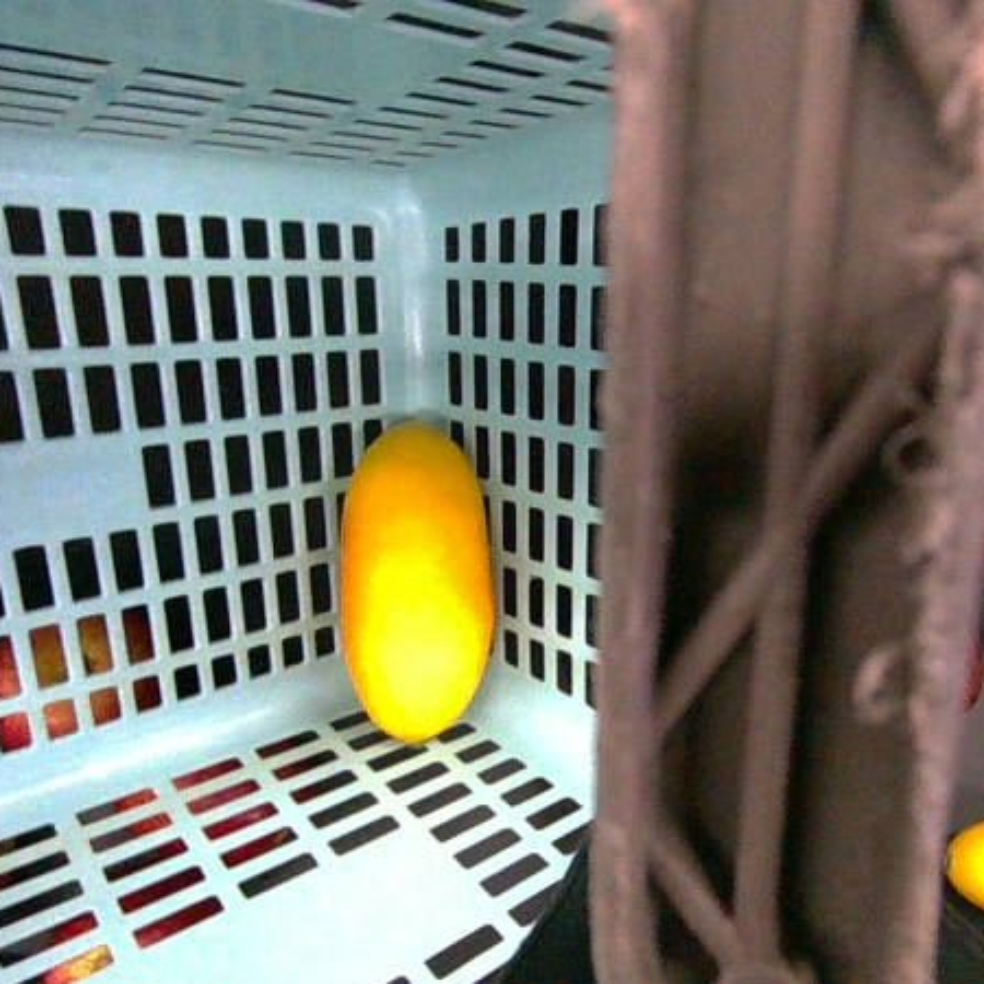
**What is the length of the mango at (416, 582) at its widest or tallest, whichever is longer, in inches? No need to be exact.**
4

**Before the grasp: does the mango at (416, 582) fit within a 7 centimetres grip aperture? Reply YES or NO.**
YES.

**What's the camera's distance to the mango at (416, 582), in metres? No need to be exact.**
0.30

